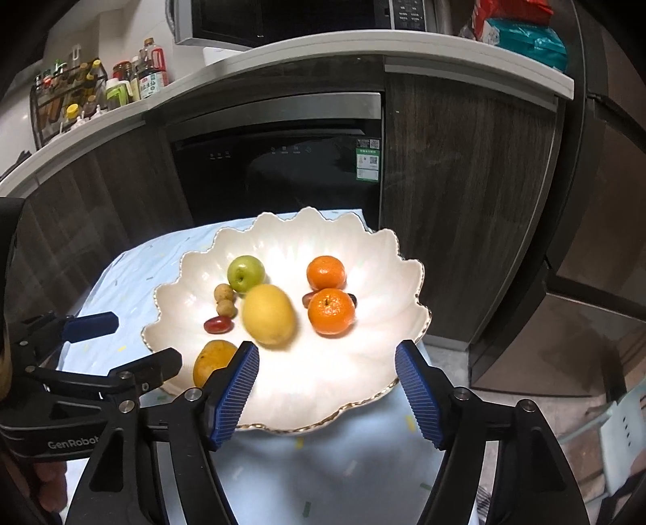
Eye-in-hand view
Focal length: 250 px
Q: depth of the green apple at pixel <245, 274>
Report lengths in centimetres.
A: 28.1 centimetres or so.
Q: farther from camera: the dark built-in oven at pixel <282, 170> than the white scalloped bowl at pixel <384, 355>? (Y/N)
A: Y
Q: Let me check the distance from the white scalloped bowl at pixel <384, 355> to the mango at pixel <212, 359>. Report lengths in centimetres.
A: roughly 14.8 centimetres
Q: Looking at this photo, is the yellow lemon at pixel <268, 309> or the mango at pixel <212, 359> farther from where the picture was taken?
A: That's the yellow lemon.
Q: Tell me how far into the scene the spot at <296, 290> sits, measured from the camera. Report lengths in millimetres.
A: 306 millimetres, roughly.
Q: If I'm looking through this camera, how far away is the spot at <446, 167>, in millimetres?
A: It's roughly 377 millimetres from the lens.
